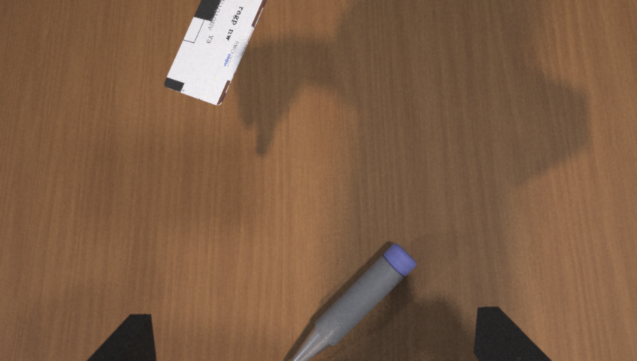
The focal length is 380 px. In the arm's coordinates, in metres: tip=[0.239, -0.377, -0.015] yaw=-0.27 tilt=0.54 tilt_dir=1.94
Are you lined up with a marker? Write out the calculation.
Marker: at (357, 301)
Spot straight below the gripper: (362, 307)
Offset right in the picture ≈ -0.002 m
Offset up in the picture ≈ 0.003 m
Picture right, in the arm's axes = (cos(yaw), sin(yaw)) = (cos(-0.27), sin(-0.27)) = (0.964, -0.267)
Picture up, in the arm's axes = (-sin(yaw), cos(yaw)) = (0.267, 0.964)
Move = offset right * picture right + offset up * picture up = -0.002 * (0.964, -0.267) + 0.003 * (0.267, 0.964) = (-0.001, 0.003) m
New position = tip + move = (0.239, -0.377) + (-0.001, 0.003) = (0.238, -0.374) m
Length of the move = sqrt((-0.001)^2 + 0.003^2) = 0.003 m
Lined up (within 0.02 m)? 0.003 < 0.02, so yes
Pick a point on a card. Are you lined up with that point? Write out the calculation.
Card: at (213, 48)
Spot straight below the gripper: (362, 307)
Offset right in the picture ≈ -0.102 m
Offset up in the picture ≈ 0.171 m
Picture right, in the arm's axes = (cos(yaw), sin(yaw)) = (cos(-0.27), sin(-0.27)) = (0.964, -0.267)
Picture up, in the arm's axes = (-sin(yaw), cos(yaw)) = (0.267, 0.964)
Move = offset right * picture right + offset up * picture up = -0.102 * (0.964, -0.267) + 0.171 * (0.267, 0.964) = (-0.053, 0.192) m
New position = tip + move = (0.239, -0.377) + (-0.053, 0.192) = (0.186, -0.185) m
Length of the move = sqrt((-0.053)^2 + 0.192^2) = 0.199 m
Lined up (within 0.02 m)? 0.199 >= 0.02, so no
